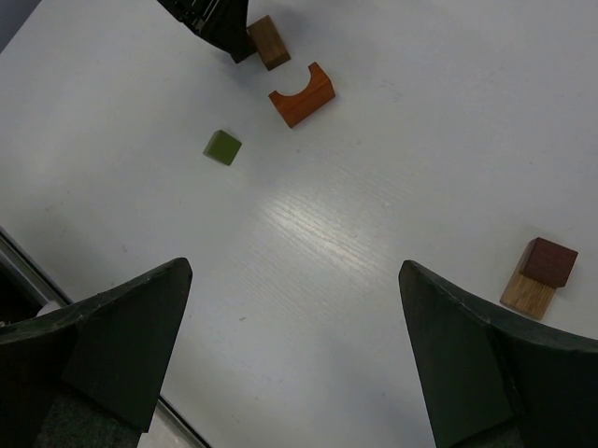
> Hey, the place where the orange arch block at pixel (295, 107) is: how would the small olive green block at pixel (222, 147) have to move to get there, in the camera's left/right, up/down and forward/back?
Right: 7.9 cm, then up: 3.5 cm, then back: 2.5 cm
> Would the robot find the small olive green block at pixel (222, 147) narrow enough for its fingers, which open to 2 cm? True or false?
False
